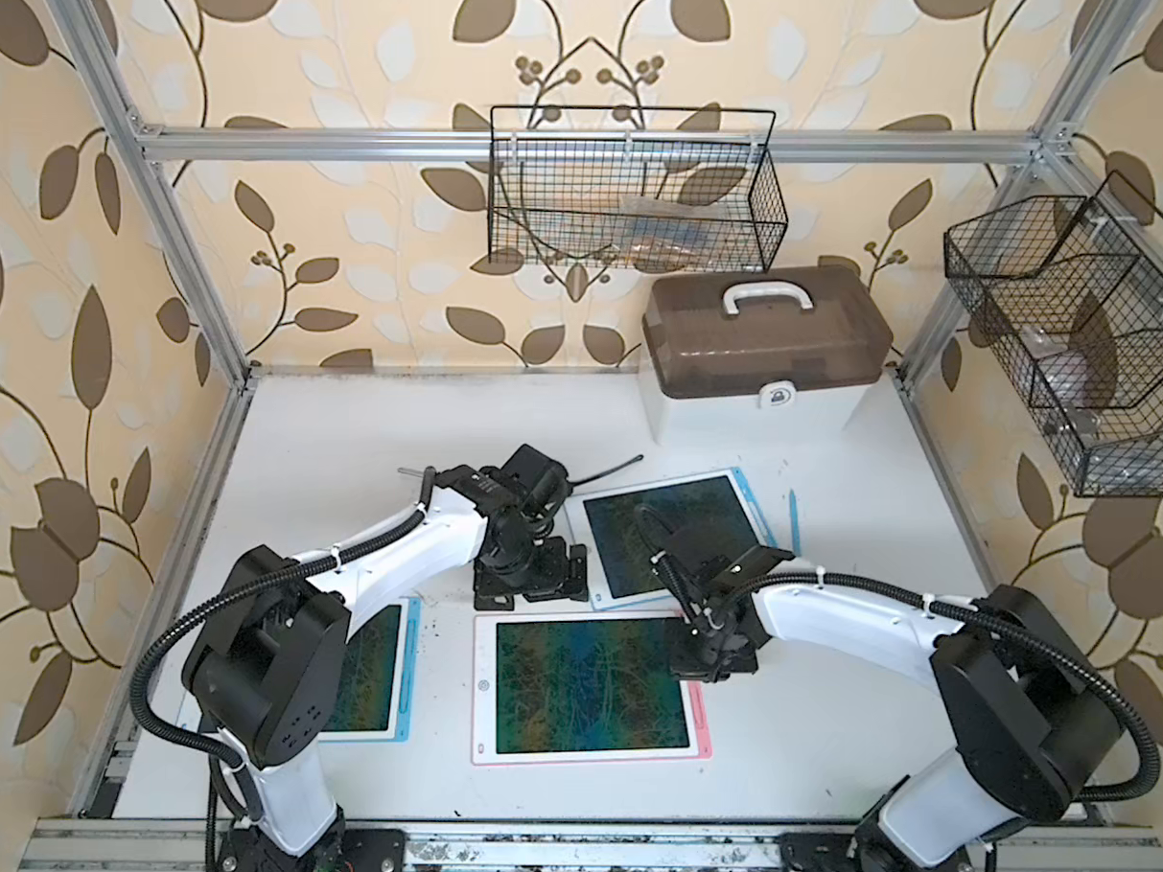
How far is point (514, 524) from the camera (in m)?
0.657
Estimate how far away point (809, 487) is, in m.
1.076
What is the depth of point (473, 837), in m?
0.790
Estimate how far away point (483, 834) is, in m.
0.789
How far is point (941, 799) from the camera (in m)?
0.569
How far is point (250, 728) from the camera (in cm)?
47.4
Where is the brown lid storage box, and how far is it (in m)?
(728, 366), 1.094 m
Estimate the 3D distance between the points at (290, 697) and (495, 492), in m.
0.265
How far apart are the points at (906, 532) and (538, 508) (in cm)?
61.4
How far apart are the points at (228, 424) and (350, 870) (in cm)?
76.0
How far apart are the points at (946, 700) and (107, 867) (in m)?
0.855
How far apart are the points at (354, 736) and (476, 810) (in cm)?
17.1
